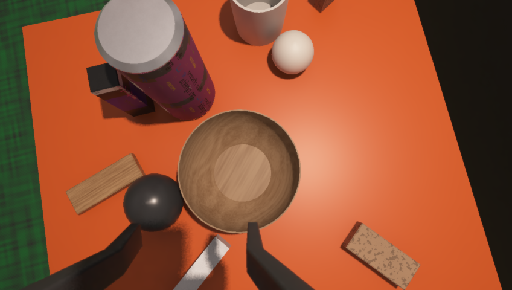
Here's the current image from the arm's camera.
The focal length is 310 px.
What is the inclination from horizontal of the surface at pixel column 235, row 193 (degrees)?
0

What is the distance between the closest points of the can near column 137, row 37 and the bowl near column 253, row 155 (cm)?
1.8

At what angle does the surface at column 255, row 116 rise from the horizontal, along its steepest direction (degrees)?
83

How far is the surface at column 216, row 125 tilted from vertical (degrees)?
19

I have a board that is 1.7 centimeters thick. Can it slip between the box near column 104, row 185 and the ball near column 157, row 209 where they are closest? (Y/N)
N

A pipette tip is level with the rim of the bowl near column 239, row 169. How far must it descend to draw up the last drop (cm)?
4.6

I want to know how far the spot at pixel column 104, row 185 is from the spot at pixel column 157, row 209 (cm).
7.5

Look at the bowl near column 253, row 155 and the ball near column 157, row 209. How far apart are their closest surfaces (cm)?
0.8

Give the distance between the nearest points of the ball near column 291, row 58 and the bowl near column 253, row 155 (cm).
5.5

